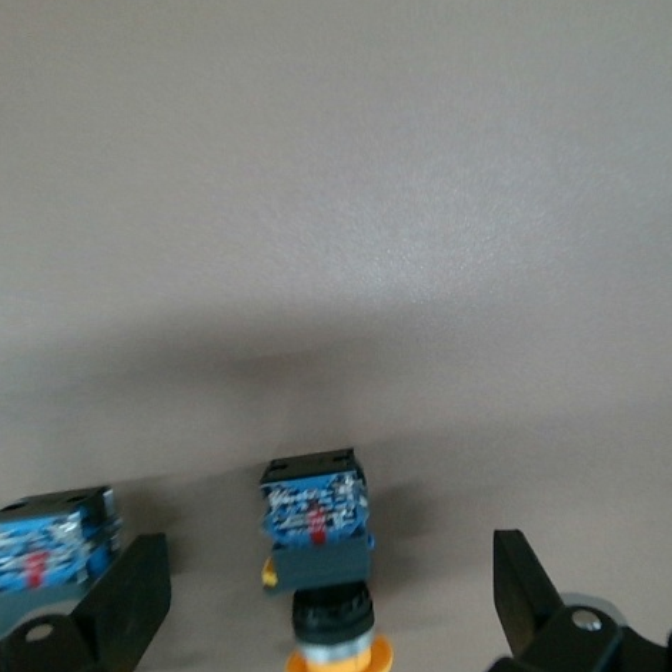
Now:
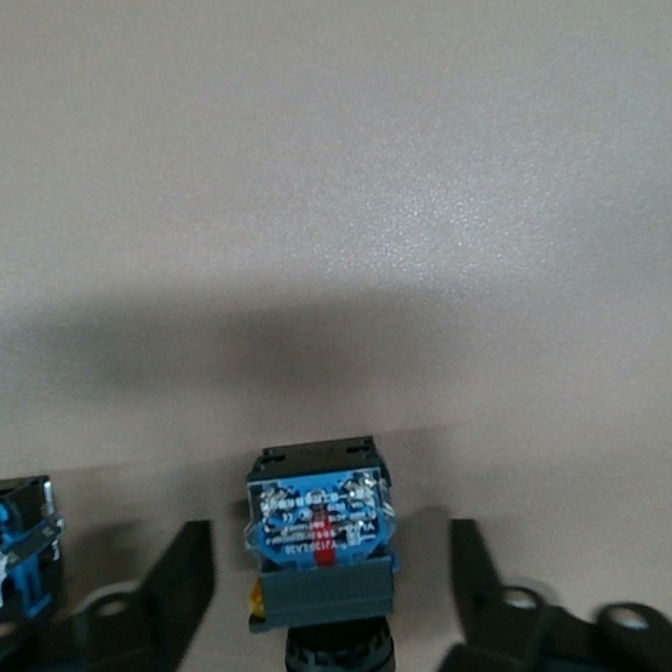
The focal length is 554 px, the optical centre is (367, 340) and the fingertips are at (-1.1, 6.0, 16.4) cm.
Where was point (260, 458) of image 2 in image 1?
[269, 467]
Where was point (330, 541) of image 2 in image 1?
[321, 526]
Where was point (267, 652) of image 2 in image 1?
[279, 608]
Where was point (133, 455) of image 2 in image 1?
[173, 468]
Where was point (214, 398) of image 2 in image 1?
[234, 422]
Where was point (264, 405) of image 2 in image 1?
[274, 422]
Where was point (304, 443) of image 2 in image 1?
[301, 455]
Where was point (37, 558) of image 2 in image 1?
[104, 547]
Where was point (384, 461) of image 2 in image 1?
[361, 466]
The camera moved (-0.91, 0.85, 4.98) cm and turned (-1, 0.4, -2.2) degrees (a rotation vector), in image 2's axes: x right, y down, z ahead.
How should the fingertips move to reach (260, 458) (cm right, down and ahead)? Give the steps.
Match in image 1: (269, 467)
Lens distortion: small
Without the rotation = (269, 467) rotated by (1, -0.4, 2.2) degrees = (261, 453)
Parallax in y = 453 − 458 = -5 px, too small to triangulate
Estimated depth ≈ 15.2 cm
Right of the camera = (x − centre x) × depth / focal length = (260 − 367) × 15.2 / 554 = -2.9 cm
Down from the camera = (y − centre y) × depth / focal length = (458 − 340) × 15.2 / 554 = 3.2 cm
From the fingertips = (right, down, depth) − fingertips = (-2.9, 3.2, 15.2) − (-1.1, 6.0, 16.4) = (-1.8, -2.8, -1.2) cm
Would closing now pinch that exact spot? no
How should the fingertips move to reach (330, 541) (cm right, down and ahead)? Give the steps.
Match in image 1: (321, 526)
Lens distortion: small
Without the rotation = (321, 526) rotated by (1, -0.4, 2.2) degrees = (310, 513)
Parallax in y = 513 − 541 = -28 px
Pixels from centre = 513 − 340 = 173 px
Depth = (focal length × move down − pixels from centre × move ahead) / parallax = (554 × 0.85 − 173 × 4.98) / (-28) = (470.9 − 861.54) / (-28) = -390.64 / (-28) = 14.0 cm
Right of the camera = (x − centre x) × depth / focal length = (330 − 367) × 14.0 / 554 = -0.9 cm
Down from the camera = (y − centre y) × depth / focal length = (541 − 340) × 14.0 / 554 = 5.1 cm
From the fingertips = (right, down, depth) − fingertips = (-0.9, 5.1, 14.0) − (-1.1, 6.0, 16.4) = (0.2, -0.9, -2.4) cm
Would closing now pinch that exact spot? maybe
